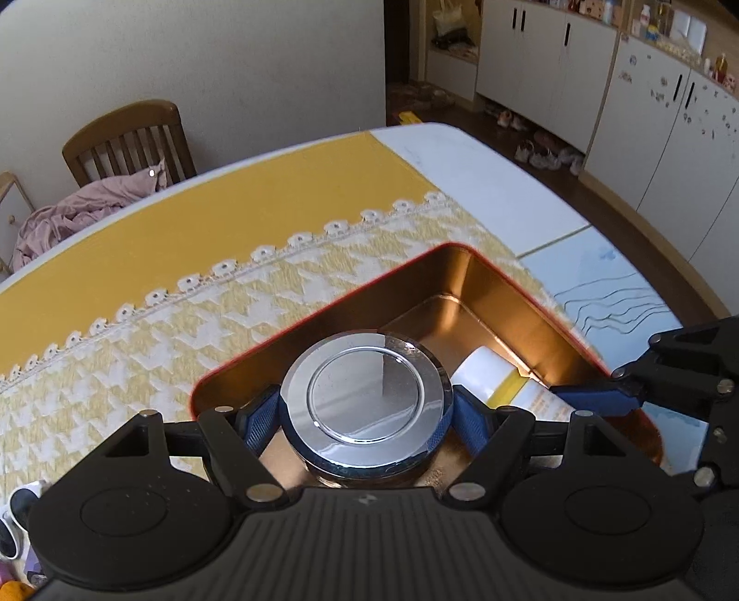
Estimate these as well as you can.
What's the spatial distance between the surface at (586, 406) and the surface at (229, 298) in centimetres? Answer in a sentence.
Measured point to point, the surface at (586, 406) and the surface at (229, 298) are 26.0 cm apart.
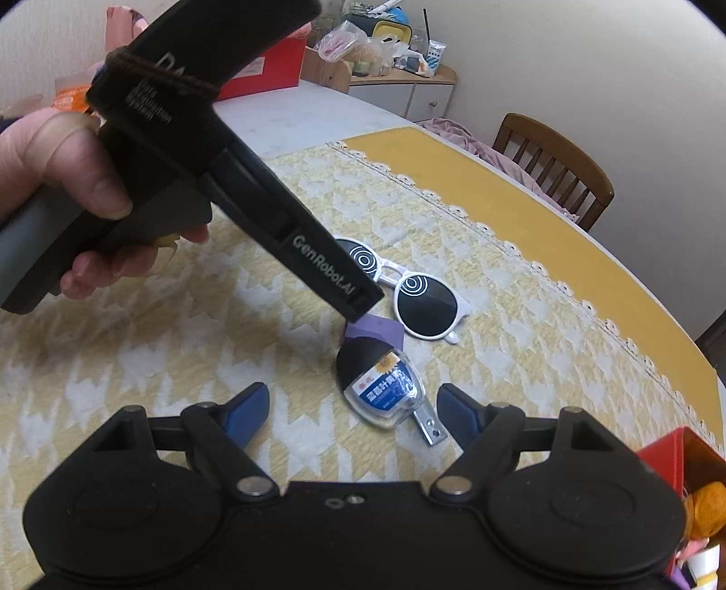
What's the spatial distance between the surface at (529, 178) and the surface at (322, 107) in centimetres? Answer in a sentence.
Measured point to point, the surface at (529, 178) and the surface at (322, 107) are 62.5 cm apart.
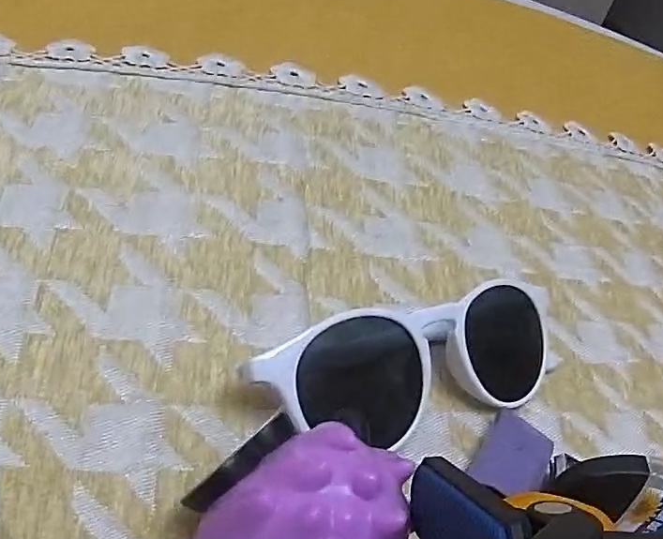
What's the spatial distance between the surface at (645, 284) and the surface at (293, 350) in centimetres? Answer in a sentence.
Measured point to point, the surface at (645, 284) and the surface at (293, 350) are 20.5 cm apart.
